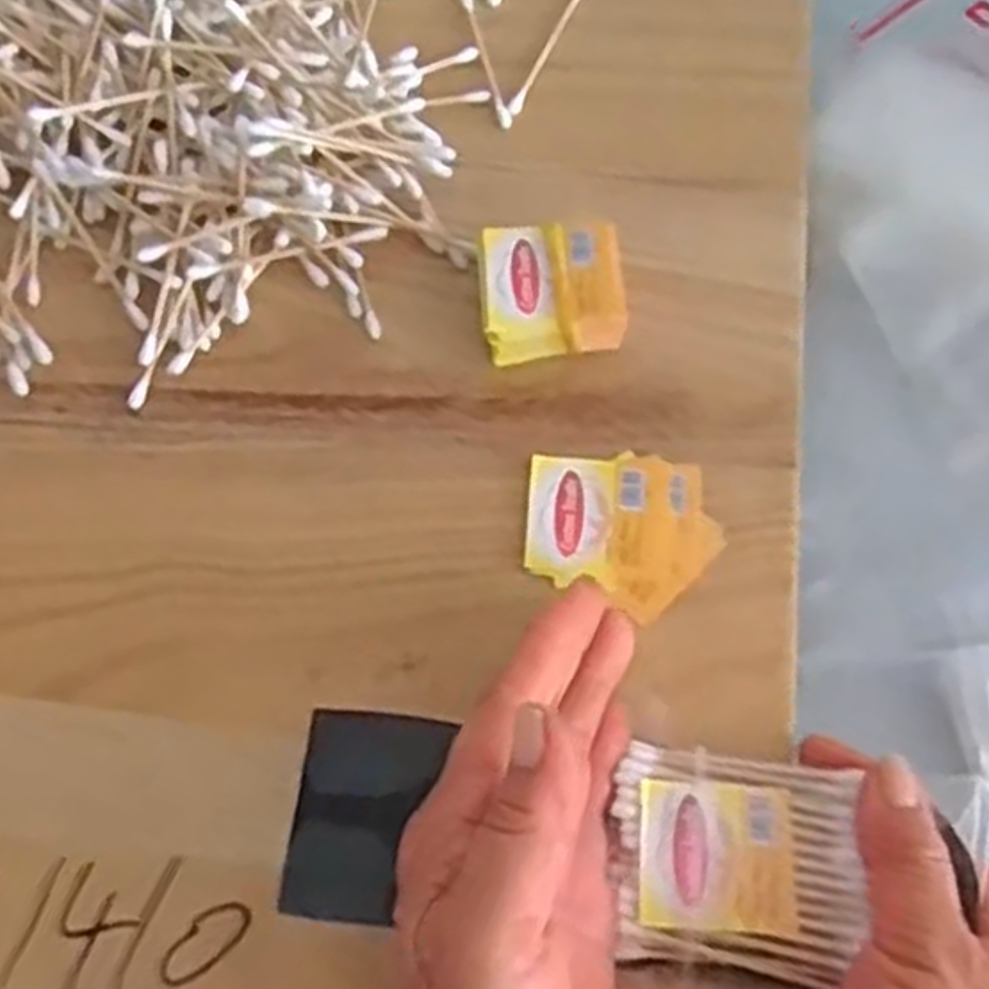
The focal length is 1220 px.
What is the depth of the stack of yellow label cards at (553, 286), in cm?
42.3
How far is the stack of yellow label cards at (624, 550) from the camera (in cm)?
39.3
